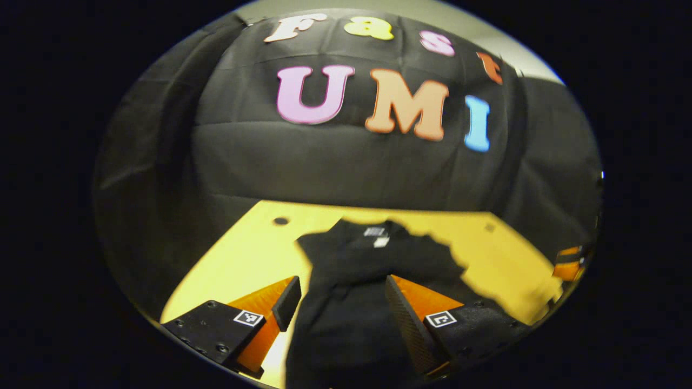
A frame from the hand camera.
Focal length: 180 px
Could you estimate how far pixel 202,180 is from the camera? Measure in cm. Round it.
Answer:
~58 cm
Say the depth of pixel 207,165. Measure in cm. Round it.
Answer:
~55 cm
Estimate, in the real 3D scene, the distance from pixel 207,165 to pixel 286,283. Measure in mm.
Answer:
~739 mm
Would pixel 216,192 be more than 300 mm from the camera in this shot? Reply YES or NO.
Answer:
YES
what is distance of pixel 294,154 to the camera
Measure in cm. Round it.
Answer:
~59 cm
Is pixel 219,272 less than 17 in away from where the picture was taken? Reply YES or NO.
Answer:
YES
